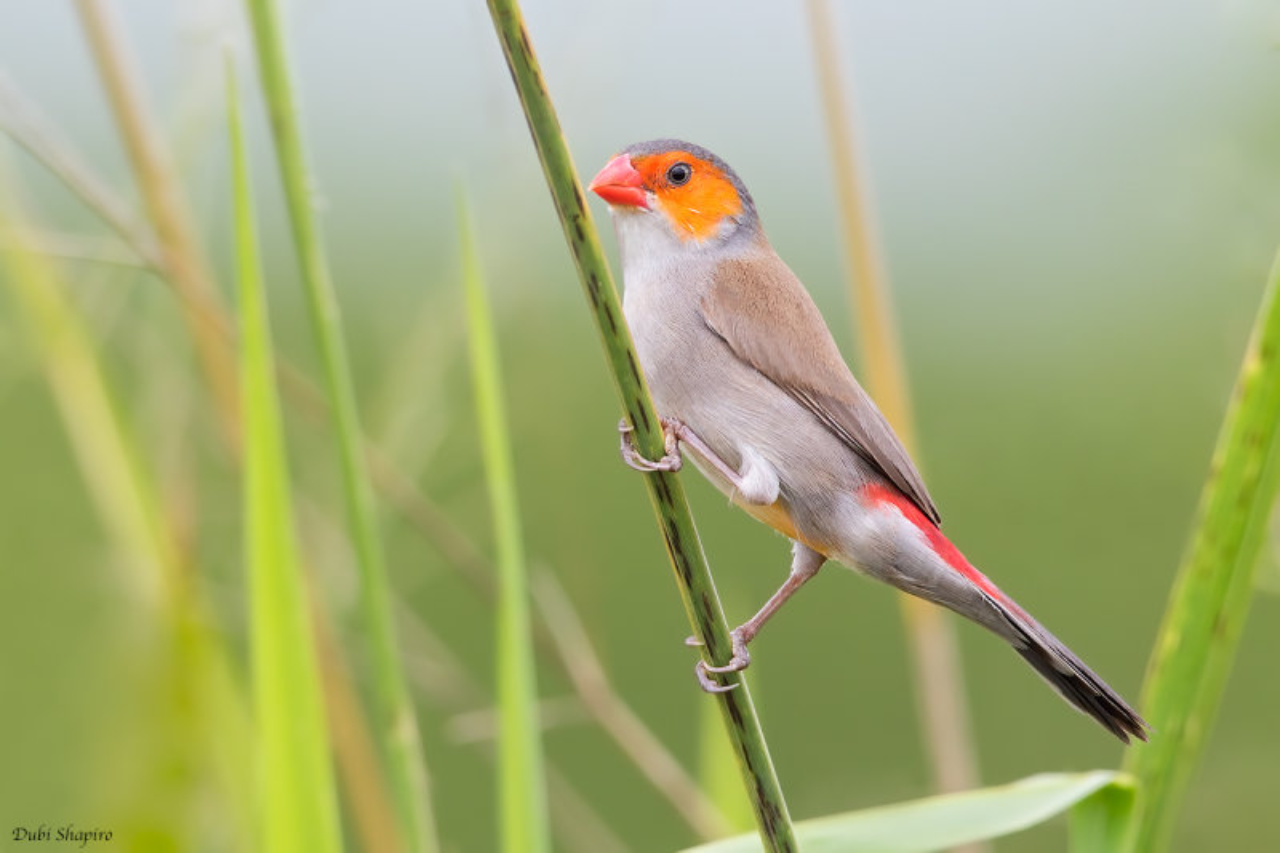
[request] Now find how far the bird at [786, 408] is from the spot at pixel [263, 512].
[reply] 68 mm.
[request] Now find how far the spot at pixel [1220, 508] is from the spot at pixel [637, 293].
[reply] 84 mm.
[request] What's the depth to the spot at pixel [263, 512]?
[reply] 237 mm.
